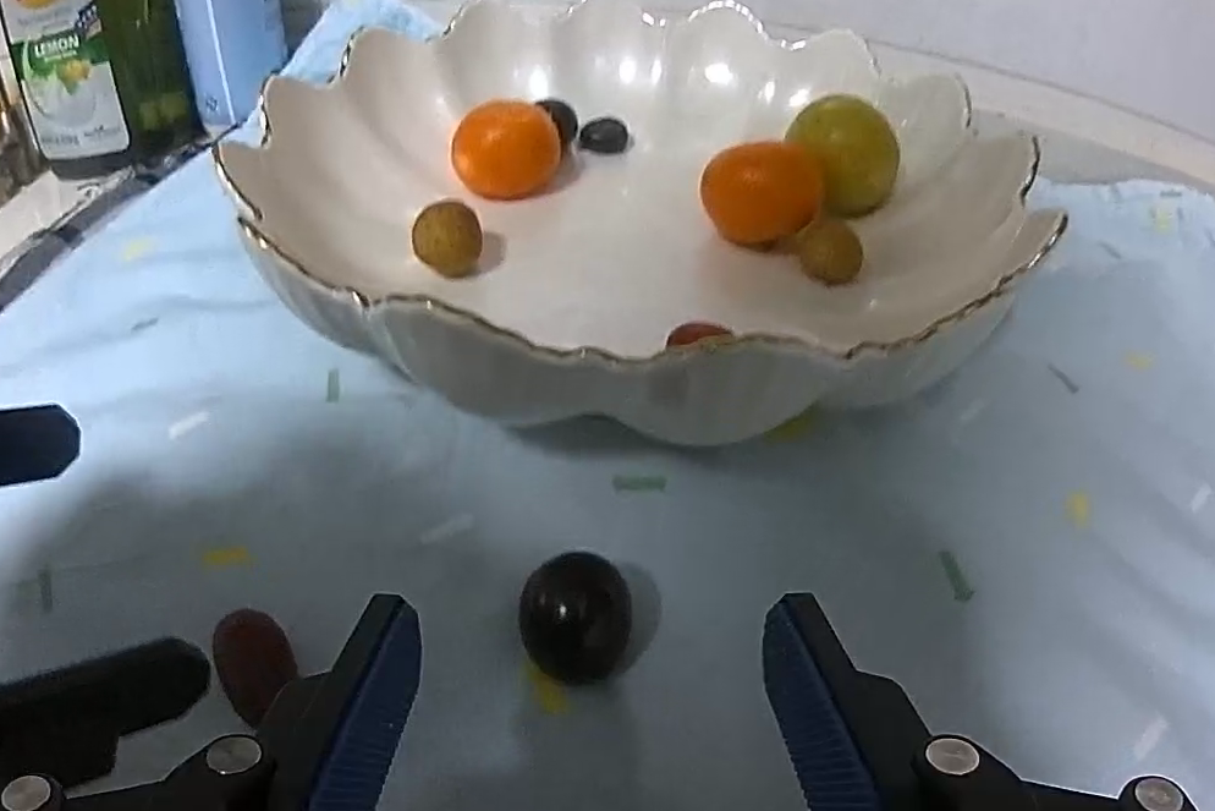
[request] Imagine someone sliding the dark berry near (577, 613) over to the green fruit near (841, 127). Right or left, in the image?
(a) right (b) left
[reply] (a) right
[request] Is the 1 centimetre opening of the gripper too small for the dark berry?
(a) No (b) Yes
[reply] (b) Yes
[request] Taking the dark berry as reference, does the light blue cloth near (1086, 547) lie to the right or left of it in the picture?
(a) left (b) right
[reply] (b) right
[request] The green fruit near (841, 127) is the target. Which way does the white scalloped bowl near (597, 266) have to move in the image to reach it, right or left?
(a) right (b) left
[reply] (a) right
[request] Which way, closer to the camera or farther from it, must the green fruit near (841, 127) be carried to arrive at the dark berry?
(a) farther (b) closer
[reply] (b) closer
[request] If the robot picked up the light blue cloth near (1086, 547) and carried it to the green fruit near (841, 127), would that object end up farther from the camera or closer to it than where it started?
(a) closer (b) farther
[reply] (b) farther
